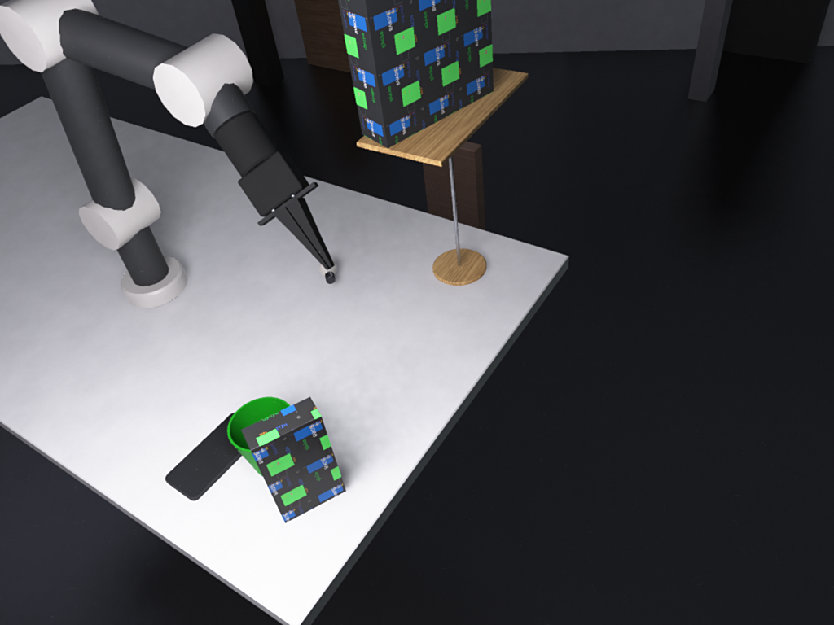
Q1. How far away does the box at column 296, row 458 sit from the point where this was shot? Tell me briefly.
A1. That's 0.85 metres.

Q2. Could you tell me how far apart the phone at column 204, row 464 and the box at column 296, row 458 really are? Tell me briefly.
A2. 0.21 metres or so.

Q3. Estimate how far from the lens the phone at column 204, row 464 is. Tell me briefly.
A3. Estimated at 0.99 metres.

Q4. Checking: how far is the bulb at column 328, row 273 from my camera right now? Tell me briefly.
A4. That's 1.24 metres.

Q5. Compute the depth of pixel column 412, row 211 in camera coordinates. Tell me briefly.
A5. The depth is 1.38 metres.

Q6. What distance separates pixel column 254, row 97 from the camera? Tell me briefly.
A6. Maybe 3.84 metres.

